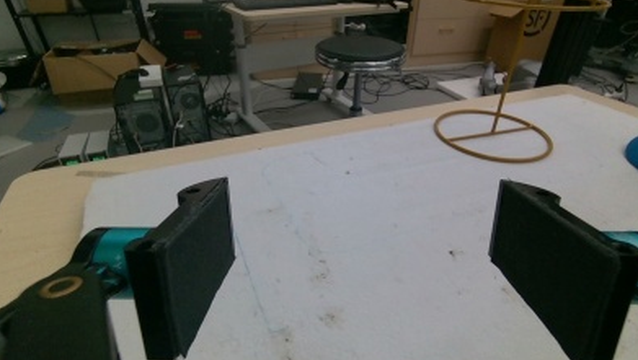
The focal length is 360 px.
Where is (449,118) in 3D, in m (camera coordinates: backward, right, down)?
(-0.553, 0.206, -0.098)

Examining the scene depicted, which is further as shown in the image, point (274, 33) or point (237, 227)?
point (274, 33)

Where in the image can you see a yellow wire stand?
(495, 134)

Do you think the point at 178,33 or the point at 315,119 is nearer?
the point at 315,119

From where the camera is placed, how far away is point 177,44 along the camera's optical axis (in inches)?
101.84

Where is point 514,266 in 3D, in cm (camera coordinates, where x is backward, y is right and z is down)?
(-9.1, 5.1, 2.3)

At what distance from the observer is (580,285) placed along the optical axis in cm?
6.8

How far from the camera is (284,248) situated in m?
0.315

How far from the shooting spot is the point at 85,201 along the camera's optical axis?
37.2cm

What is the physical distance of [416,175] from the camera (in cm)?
41.6

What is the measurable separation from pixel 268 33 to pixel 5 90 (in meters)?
1.903

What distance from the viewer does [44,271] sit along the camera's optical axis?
1.035 ft

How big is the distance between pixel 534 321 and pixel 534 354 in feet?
0.089

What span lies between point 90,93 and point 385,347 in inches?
103.79

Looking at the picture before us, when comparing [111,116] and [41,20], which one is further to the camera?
[41,20]

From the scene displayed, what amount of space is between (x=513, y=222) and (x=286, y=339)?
0.638 feet

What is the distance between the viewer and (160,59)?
8.175 feet

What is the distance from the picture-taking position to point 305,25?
209.2 cm
